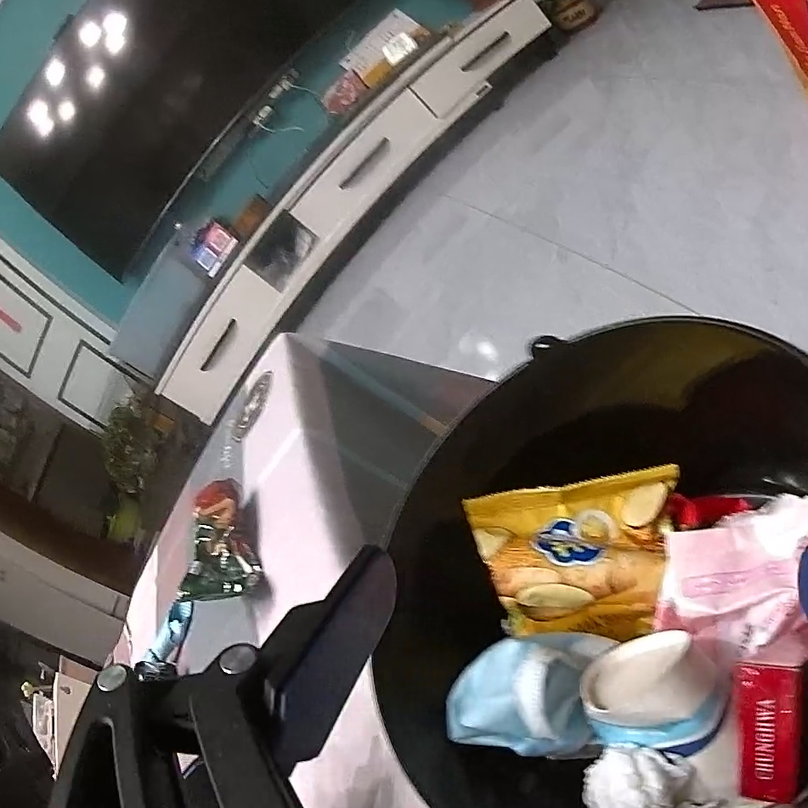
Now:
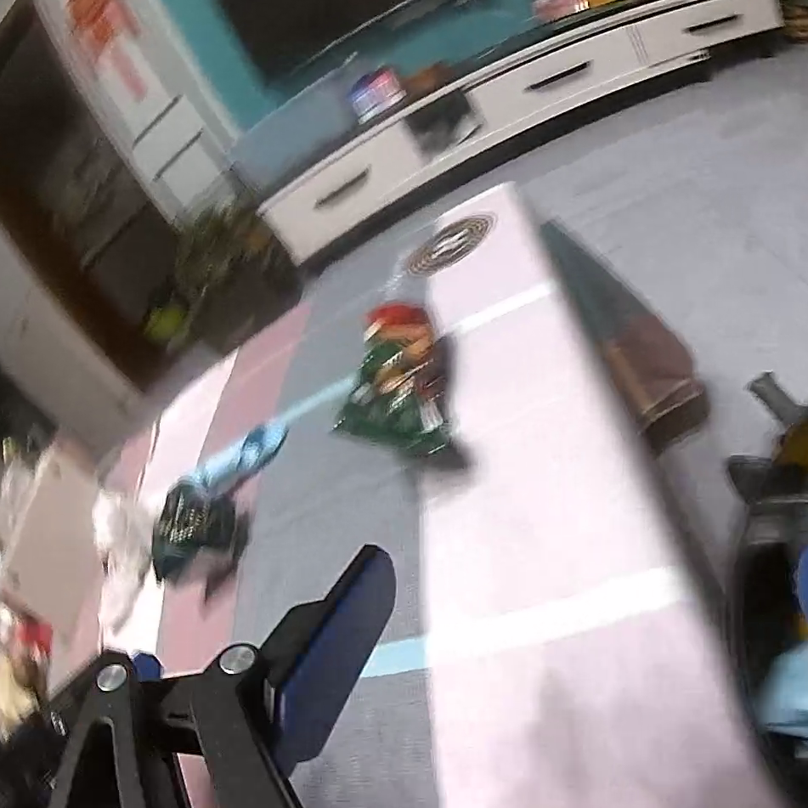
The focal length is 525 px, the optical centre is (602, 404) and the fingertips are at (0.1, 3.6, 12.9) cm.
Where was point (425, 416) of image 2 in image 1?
[244, 564]
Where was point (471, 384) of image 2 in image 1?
[267, 527]
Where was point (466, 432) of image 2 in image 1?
[268, 567]
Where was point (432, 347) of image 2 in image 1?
[238, 510]
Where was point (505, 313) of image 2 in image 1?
[278, 462]
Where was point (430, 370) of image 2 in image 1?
[238, 529]
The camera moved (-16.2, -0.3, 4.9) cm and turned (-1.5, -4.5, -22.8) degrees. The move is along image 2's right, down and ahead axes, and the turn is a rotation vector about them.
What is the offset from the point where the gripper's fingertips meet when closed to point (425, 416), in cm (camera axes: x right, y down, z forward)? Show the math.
Match in image 1: (244, 564)
Lens distortion: too large to triangulate
Depth by eye ~ 26.4 cm
Right of the camera ~ -9.3 cm
Down from the camera ~ 0.6 cm
Offset = (right, down, depth) - fingertips = (-9.3, 0.6, 26.4) - (0.1, 3.6, 12.9) = (-9.4, -3.0, 13.5) cm
If I closed now, would that point be between the fingertips? no
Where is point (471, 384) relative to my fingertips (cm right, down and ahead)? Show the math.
Match in image 1: (267, 527)
Lens distortion: too large to triangulate
Depth by eye ~ 29.6 cm
Right of the camera = (x - centre x) * depth / focal length = (471 - 602) * 29.6 / 525 = -7.4 cm
Down from the camera = (y - centre y) * depth / focal length = (384 - 404) * 29.6 / 525 = -1.1 cm
Offset = (right, down, depth) - fingertips = (-7.4, -1.1, 29.6) - (0.1, 3.6, 12.9) = (-7.5, -4.7, 16.7) cm
If I closed now, would that point be between the fingertips? no
